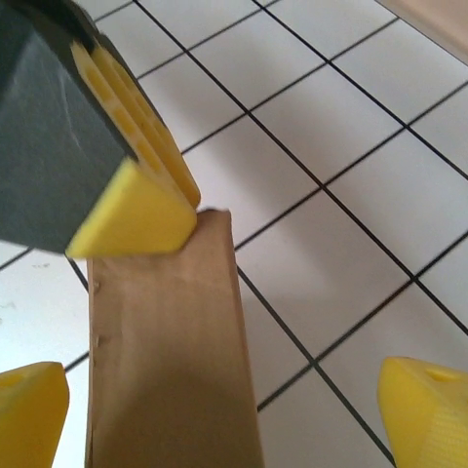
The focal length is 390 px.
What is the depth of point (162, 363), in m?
0.113
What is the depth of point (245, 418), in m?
0.104
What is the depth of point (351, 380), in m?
0.260
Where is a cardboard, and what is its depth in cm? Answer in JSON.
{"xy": [173, 405], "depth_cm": 10.8}
